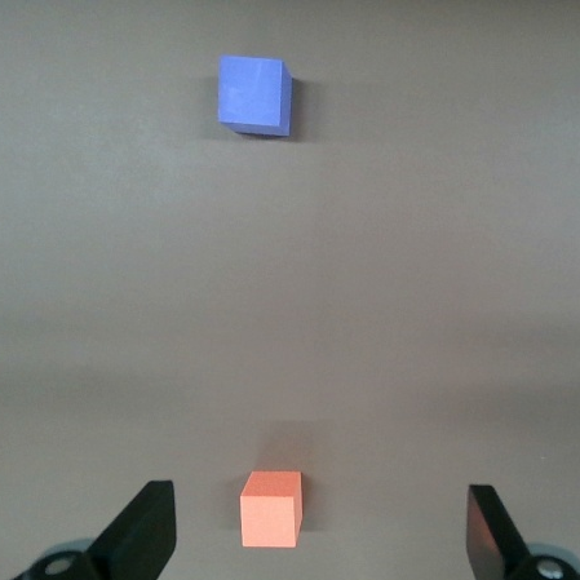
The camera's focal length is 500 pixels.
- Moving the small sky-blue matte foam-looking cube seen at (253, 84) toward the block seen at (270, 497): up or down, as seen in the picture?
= down
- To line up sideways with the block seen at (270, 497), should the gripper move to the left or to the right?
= left
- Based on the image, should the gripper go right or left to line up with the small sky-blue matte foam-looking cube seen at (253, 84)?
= left
